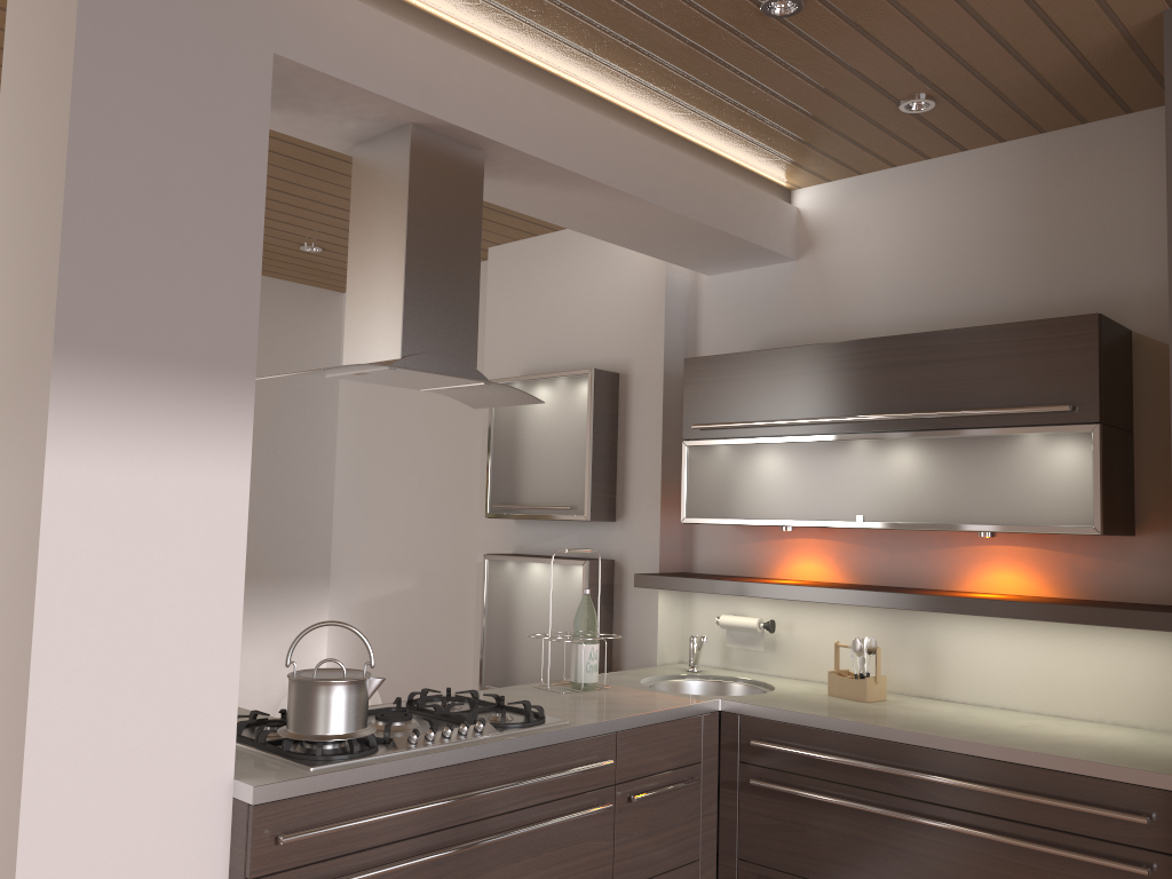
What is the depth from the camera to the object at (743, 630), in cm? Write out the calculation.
Opposite edges: (718, 625), (764, 630)
Actual size across the line of sight ≈ 16.7 cm
Apparent size = √((764 - 718)² + (630 - 625)²) = 46 px
Focal length ≈ 1010 px
Distance = focal length · actual size / apparent size = 1010 · 16.7 / 46 = 366.7 cm
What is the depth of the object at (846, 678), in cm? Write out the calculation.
Opposite edges: (874, 645), (874, 702)
Actual size across the line of sight ≈ 18.3 cm
Apparent size = 702 - 645 = 57 px
Distance = focal length · actual size / apparent size = 1010 · 18.3 / 57 = 324.3 cm
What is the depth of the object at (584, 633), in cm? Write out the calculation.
Opposite edges: (586, 589), (583, 690)
Actual size across the line of sight ≈ 32.7 cm
Apparent size = √((586 - 583)² + (690 - 589)²) = 101 px
Distance = focal length · actual size / apparent size = 1010 · 32.7 / 101 = 327.0 cm
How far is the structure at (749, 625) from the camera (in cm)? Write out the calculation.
Opposite edges: (716, 621), (775, 626)
Actual size across the line of sight ≈ 22.0 cm
Apparent size = √((775 - 716)² + (626 - 621)²) = 59 px
Distance = focal length · actual size / apparent size = 1010 · 22.0 / 59 = 376.6 cm
